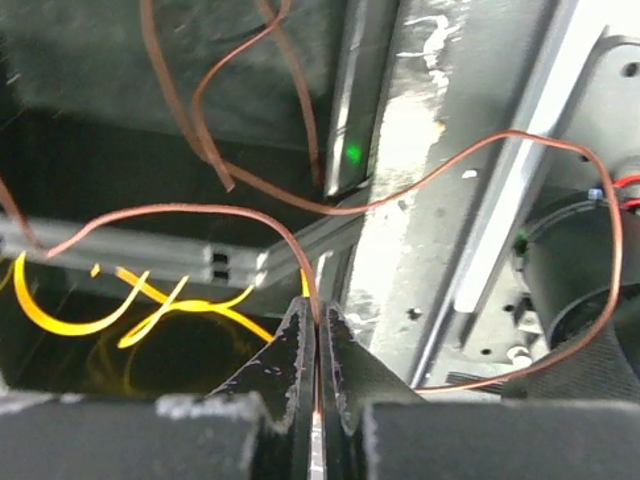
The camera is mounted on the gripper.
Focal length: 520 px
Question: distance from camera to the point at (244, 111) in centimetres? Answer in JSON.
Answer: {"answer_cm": 23.7}

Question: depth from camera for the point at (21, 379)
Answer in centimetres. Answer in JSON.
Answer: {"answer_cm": 27.4}

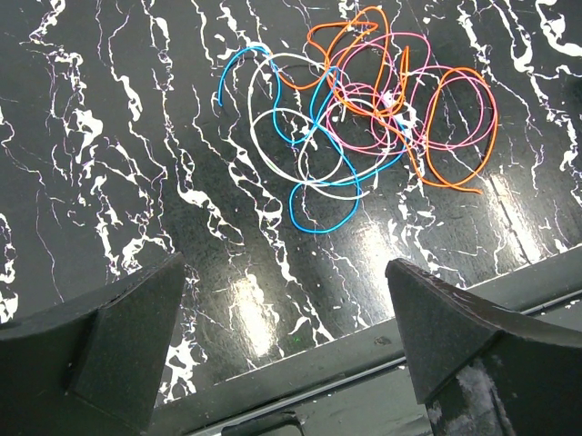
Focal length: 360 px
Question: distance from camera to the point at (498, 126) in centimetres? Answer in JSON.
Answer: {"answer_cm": 33.4}

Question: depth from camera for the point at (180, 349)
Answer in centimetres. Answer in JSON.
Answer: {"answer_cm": 33.5}

